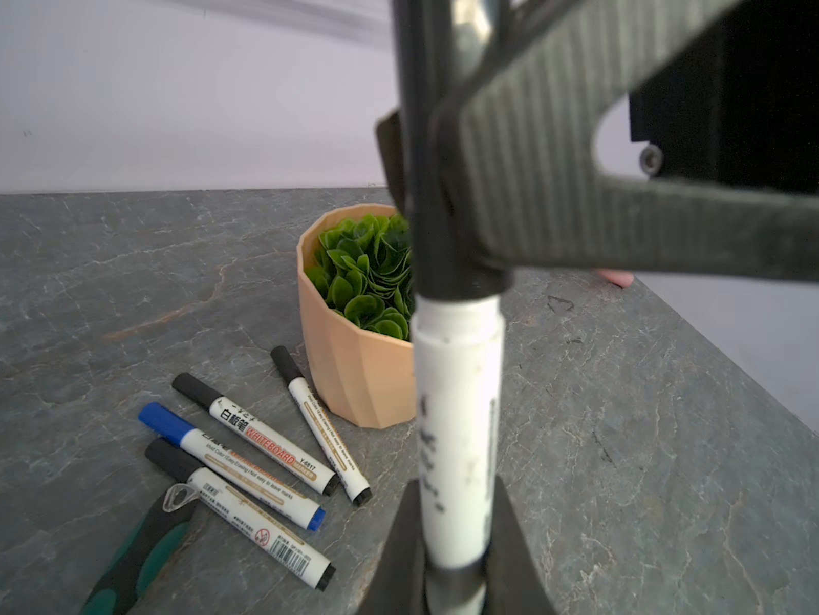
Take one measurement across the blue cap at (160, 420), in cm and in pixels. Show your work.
Physical span ≈ 3.4 cm
Edge pixels: (142, 408), (184, 436)
Apparent span = √((184 − 142)² + (436 − 408)²) = 50 px
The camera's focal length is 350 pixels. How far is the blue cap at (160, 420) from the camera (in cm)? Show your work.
Distance = focal length × physical span / apparent span = 350 × 3.4 / 50 = 23.8 cm
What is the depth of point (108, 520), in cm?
19.7
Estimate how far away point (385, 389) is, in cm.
22.3
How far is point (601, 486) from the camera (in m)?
0.31
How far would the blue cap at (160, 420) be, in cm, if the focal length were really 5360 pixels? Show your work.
Distance = focal length × physical span / apparent span = 5360 × 3.4 / 50 = 364.5 cm
